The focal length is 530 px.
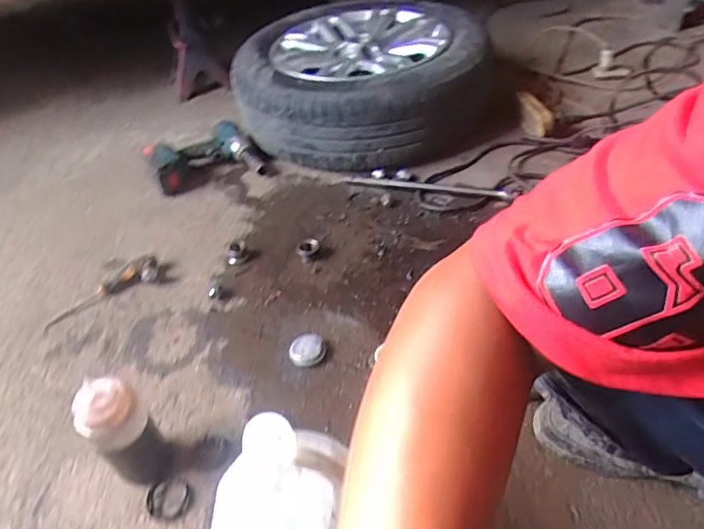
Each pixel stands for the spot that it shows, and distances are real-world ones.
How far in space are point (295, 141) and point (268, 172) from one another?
3.79 inches

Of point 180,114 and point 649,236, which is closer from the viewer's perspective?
point 649,236

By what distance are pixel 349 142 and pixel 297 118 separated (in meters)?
0.115

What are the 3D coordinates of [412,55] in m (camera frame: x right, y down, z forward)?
(0.135, -0.468, 1.178)

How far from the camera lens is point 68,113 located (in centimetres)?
150.9

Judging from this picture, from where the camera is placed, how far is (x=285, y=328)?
0.825 m

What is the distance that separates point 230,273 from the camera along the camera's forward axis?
36.32 inches

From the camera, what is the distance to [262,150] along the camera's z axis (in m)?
1.185

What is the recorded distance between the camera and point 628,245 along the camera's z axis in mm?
221

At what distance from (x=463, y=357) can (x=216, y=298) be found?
2.262ft

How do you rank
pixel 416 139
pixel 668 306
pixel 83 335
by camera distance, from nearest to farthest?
pixel 668 306 → pixel 83 335 → pixel 416 139

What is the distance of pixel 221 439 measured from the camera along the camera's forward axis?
69.2 centimetres

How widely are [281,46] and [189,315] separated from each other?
2.250ft

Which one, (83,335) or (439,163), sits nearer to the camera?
(83,335)

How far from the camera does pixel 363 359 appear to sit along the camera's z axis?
772 millimetres

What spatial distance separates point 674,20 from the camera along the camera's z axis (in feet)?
4.662

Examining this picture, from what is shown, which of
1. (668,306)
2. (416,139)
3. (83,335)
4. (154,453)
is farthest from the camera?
(416,139)

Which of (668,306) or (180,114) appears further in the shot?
(180,114)

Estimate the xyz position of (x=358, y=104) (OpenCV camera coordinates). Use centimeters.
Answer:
(1.1, -30.0, 98.6)

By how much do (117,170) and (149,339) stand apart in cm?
60.9

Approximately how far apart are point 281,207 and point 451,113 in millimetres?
444

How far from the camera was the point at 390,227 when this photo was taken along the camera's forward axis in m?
0.983

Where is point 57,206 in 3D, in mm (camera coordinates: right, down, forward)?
(-624, -124, 1110)
